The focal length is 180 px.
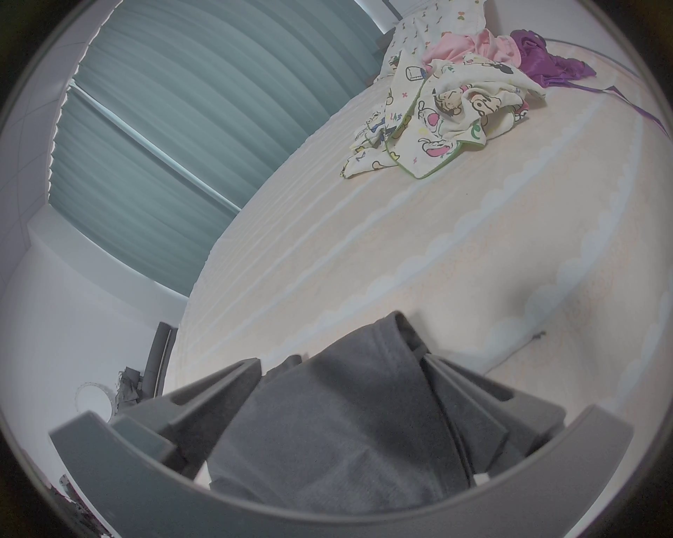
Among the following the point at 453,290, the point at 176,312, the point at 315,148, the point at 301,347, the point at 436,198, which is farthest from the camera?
the point at 176,312

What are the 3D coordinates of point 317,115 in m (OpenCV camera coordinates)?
(-0.133, -1.106, 1.056)

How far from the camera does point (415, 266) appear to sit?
13.4 centimetres

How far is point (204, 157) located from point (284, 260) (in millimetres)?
1482

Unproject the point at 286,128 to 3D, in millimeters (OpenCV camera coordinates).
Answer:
(-354, -1019, 1085)

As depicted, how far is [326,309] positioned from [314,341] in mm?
32

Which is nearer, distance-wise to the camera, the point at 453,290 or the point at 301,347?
the point at 453,290

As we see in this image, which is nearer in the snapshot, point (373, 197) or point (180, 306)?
point (373, 197)

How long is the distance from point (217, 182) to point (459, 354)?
171.9cm

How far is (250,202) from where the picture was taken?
1.020m

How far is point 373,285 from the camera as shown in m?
0.152

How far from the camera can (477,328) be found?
87mm

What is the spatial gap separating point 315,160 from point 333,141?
0.299 feet

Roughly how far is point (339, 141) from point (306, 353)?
20.67 inches

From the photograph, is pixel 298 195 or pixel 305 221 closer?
pixel 305 221

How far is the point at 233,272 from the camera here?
463 millimetres

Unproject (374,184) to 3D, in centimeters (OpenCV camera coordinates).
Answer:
(5.2, -11.2, 22.4)

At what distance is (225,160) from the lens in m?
1.134

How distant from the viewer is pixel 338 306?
166 millimetres

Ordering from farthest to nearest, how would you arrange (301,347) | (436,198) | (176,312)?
(176,312) > (301,347) > (436,198)

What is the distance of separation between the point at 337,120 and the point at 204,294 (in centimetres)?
94.3

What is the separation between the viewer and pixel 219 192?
1291 millimetres

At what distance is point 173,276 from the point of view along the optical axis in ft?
5.695
